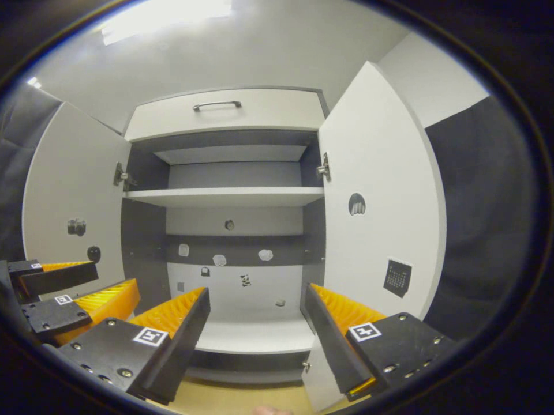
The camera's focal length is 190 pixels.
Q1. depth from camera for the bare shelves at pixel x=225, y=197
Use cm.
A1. Around 42.1 cm.

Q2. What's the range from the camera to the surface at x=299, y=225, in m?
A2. Depth: 0.651 m.

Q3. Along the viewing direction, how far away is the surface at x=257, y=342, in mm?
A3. Somewhere near 432 mm.

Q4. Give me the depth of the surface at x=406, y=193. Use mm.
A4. About 180 mm.

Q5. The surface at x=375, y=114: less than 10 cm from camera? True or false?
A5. false

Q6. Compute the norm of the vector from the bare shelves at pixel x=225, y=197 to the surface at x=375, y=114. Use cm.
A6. Best guess: 36.4 cm.

